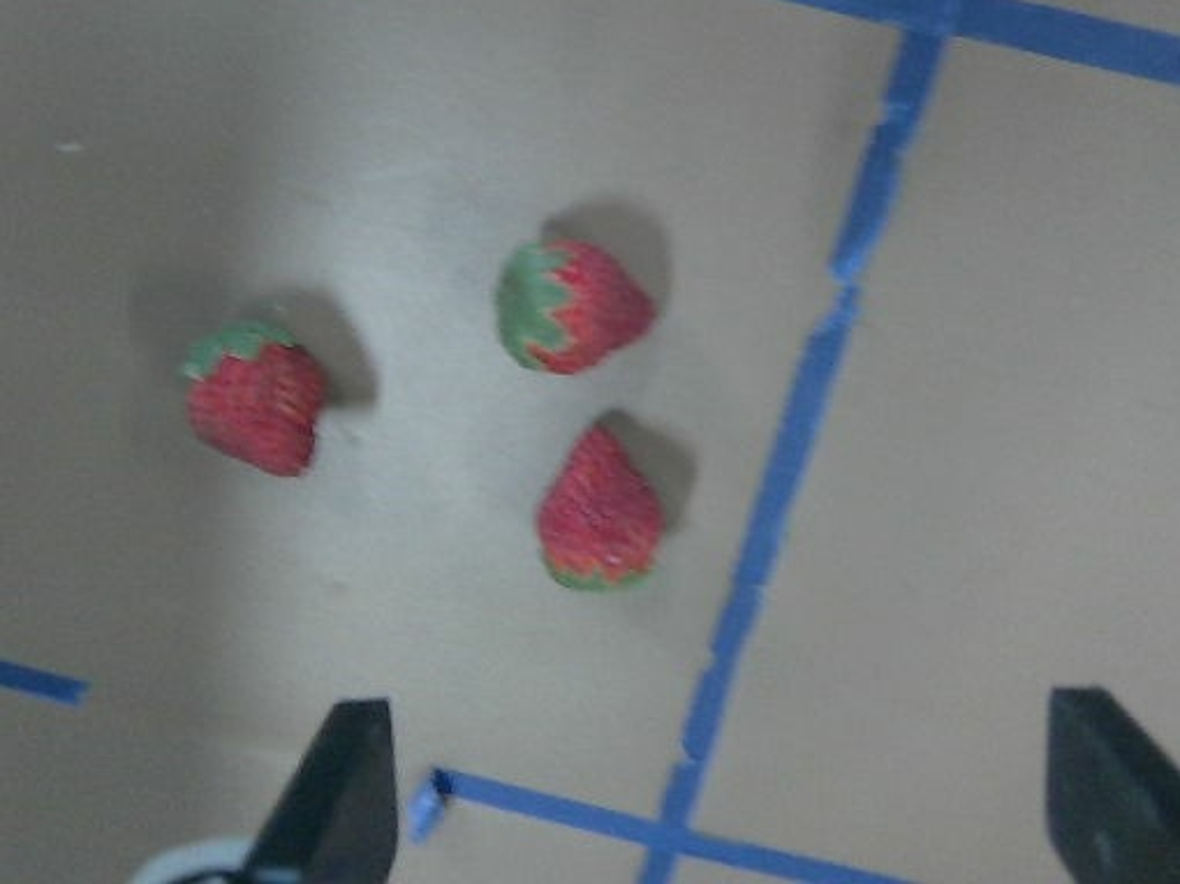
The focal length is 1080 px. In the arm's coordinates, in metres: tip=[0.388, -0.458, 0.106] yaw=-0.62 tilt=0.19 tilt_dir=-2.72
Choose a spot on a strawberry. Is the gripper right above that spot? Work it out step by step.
Strawberry: at (255, 396)
Going straight down, the gripper lands at: (727, 446)
Gap right in the picture ≈ -0.107 m
Gap up in the picture ≈ 0.022 m
Picture right, in the arm's axes = (cos(yaw), sin(yaw)) = (cos(-0.62), sin(-0.62)) = (0.814, -0.581)
Picture up, in the arm's axes = (-sin(yaw), cos(yaw)) = (0.581, 0.814)
Move = gap right × picture right + gap up × picture up = -0.107 × (0.814, -0.581) + 0.022 × (0.581, 0.814) = (-0.074, 0.080) m
New position = tip + move = (0.388, -0.458) + (-0.074, 0.080) = (0.314, -0.378) m
Distance to move = √((-0.074)² + 0.080²) = 0.109 m
Lined up (within 0.02 m)? 0.109 ≥ 0.02, so no
